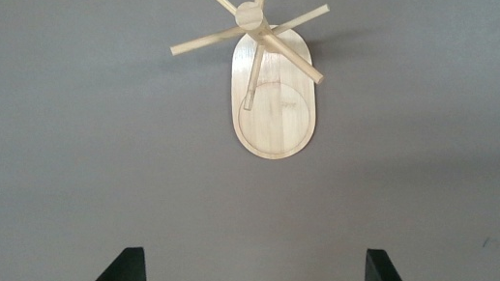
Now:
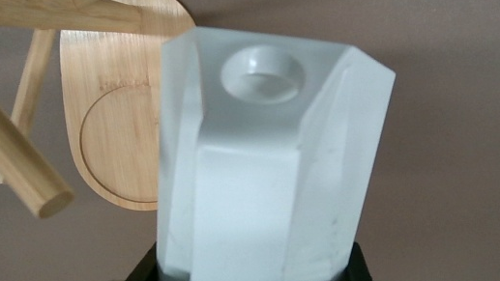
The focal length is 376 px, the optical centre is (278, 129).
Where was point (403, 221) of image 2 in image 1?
[437, 173]
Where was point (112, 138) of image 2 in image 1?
[257, 114]
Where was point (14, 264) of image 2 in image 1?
[191, 193]
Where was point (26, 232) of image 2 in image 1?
[200, 173]
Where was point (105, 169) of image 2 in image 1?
[251, 133]
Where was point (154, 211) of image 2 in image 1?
[279, 159]
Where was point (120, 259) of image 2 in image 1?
[254, 193]
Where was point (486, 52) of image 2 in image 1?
[487, 60]
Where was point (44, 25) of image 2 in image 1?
[266, 43]
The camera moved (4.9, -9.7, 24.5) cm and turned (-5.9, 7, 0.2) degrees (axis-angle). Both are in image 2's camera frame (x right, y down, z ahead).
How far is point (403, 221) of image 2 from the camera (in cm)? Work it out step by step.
Same point in image 1: (437, 173)
Lens distortion: small
Without the rotation = (437, 173) rotated by (5.9, -7, -0.2) degrees = (384, 133)
Parallax in y = 133 - 221 = -88 px
Pixels from centre = 133 - 129 = 4 px
Depth = (focal length * move down - pixels from centre * move ahead) / parallax = (376 * (-9.7) - 4 * 24.5) / (-88) = (-3647.2 - 98) / (-88) = -3745.2 / (-88) = 42.6 cm
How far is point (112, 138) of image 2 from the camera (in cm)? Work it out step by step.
Same point in image 1: (257, 114)
Lens distortion: small
Without the rotation = (257, 114) rotated by (5.9, -7, -0.2) degrees = (210, 75)
Parallax in x = 210 - 112 = 98 px
Pixels from centre = 210 - 278 = -68 px
Depth = (focal length * move right - pixels from centre * move ahead) / parallax = (376 * 4.9 - (-68) * 24.5) / 98 = (1842.4 - (-1666)) / 98 = 3508.4 / 98 = 35.8 cm
